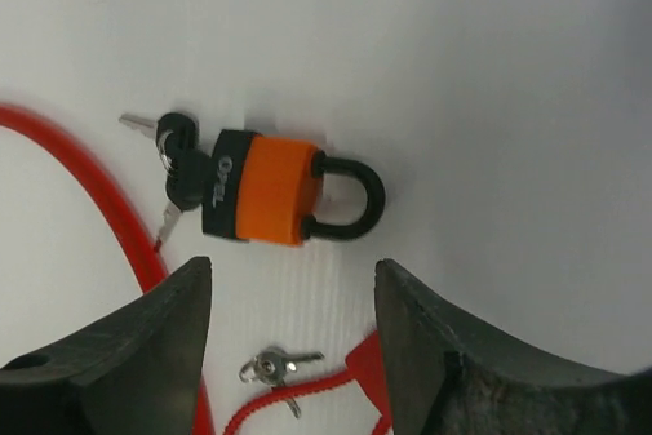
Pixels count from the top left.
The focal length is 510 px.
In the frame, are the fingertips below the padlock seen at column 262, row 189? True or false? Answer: true
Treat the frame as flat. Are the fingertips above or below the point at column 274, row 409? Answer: above
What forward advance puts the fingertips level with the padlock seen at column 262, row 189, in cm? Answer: 5
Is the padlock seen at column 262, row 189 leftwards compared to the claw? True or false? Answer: true
